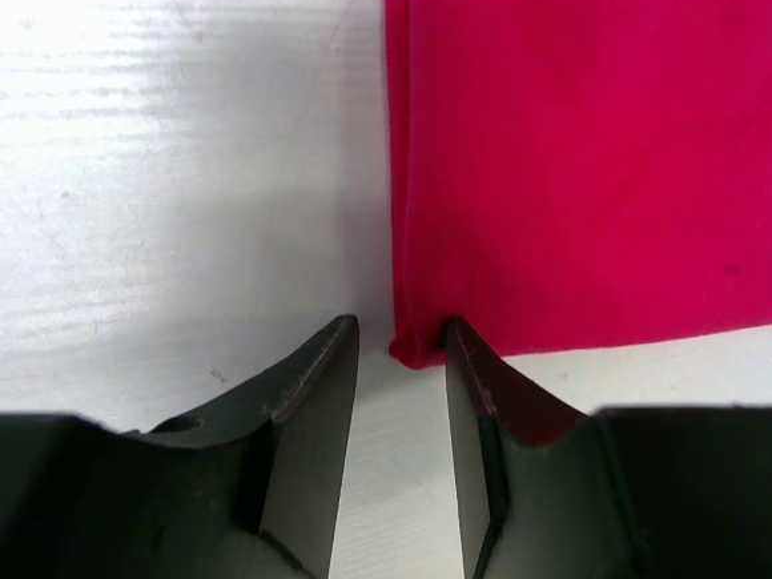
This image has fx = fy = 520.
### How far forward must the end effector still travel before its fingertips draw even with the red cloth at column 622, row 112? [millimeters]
50

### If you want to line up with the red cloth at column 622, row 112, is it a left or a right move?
right

